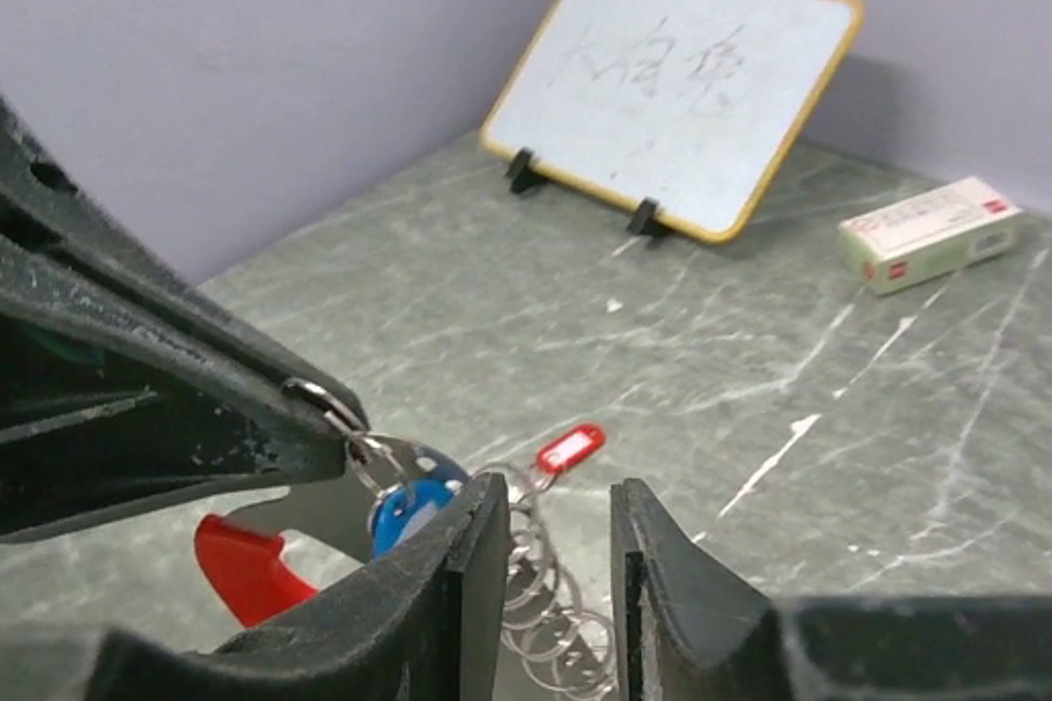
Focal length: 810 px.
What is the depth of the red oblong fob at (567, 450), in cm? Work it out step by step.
Physical size: about 4.6 cm
Opposite edges: (539, 469), (599, 430)
Size in pixels = sqrt((599 - 539)^2 + (469 - 430)^2) = 72 px
Distance = focal length * physical size / size in pixels = 810 * 4.6 / 72 = 51.7 cm
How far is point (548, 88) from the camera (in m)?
0.731
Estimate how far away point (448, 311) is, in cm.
62.9
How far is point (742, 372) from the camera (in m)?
0.538
